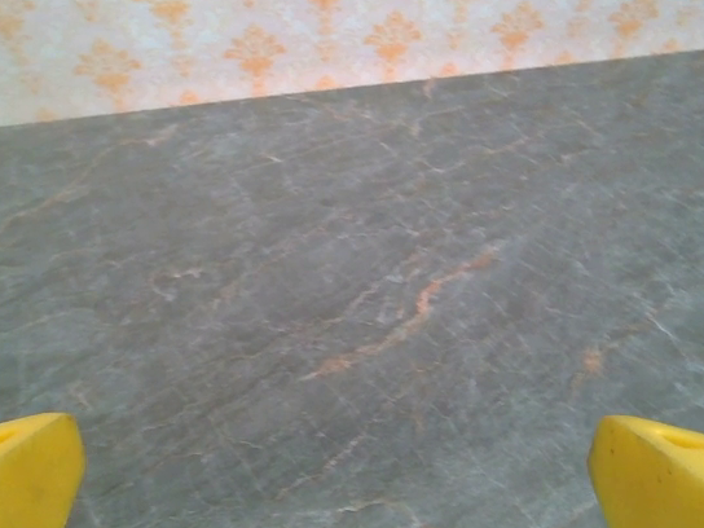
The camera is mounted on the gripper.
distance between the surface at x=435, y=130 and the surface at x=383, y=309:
22 centimetres
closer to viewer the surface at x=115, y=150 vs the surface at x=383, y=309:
the surface at x=383, y=309
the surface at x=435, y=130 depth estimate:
48 centimetres
